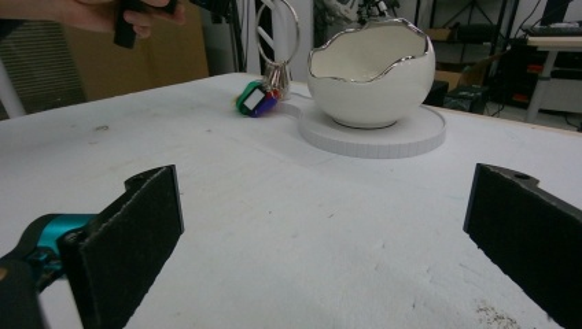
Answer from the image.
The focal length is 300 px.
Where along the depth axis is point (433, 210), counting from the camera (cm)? It's about 21.3 cm away.
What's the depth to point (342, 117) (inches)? 12.4 in or so.
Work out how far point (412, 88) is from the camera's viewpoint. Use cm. Roughly 28.4 cm.
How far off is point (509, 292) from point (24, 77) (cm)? ~285.3 cm
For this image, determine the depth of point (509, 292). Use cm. Around 15.1 cm.
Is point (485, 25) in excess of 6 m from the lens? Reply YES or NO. NO.
